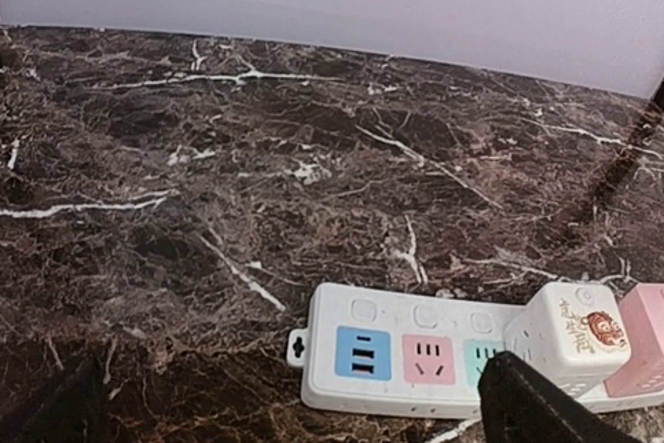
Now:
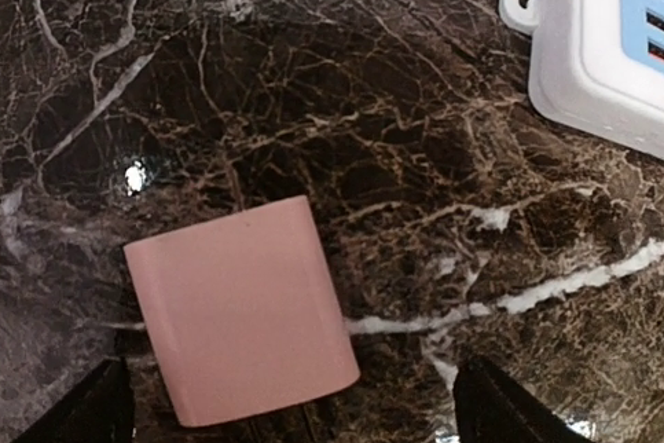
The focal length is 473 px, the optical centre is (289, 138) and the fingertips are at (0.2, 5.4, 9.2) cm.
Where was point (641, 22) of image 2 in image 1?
[349, 356]
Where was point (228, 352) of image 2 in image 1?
out of view
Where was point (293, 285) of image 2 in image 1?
out of view
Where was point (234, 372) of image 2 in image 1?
out of view
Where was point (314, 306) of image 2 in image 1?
out of view
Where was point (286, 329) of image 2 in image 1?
out of view
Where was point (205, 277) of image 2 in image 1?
out of view
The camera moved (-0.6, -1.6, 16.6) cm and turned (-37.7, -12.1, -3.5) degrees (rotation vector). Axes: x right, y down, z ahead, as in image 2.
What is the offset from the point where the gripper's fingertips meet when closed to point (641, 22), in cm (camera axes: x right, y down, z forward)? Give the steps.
Match in image 1: (349, 356)
Lens distortion: too large to triangulate
Depth by eye ≈ 10.1 cm
Right of the camera ≈ 9.6 cm
Down from the camera ≈ -3.1 cm
From the fingertips = (right, down, depth) − fingertips = (9.6, -3.1, 10.1) − (0.2, 5.4, 9.2) = (9.4, -8.5, 0.9) cm
Between the fingers? no
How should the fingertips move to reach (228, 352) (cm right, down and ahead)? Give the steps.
Match in image 1: out of view, so can't triangulate
Depth by eye ≈ 8.7 cm
Right of the camera ≈ -1.2 cm
Down from the camera ≈ 4.3 cm
From the fingertips = (right, down, depth) − fingertips = (-1.2, 4.3, 8.7) − (0.2, 5.4, 9.2) = (-1.4, -1.1, -0.5) cm
Between the fingers? maybe
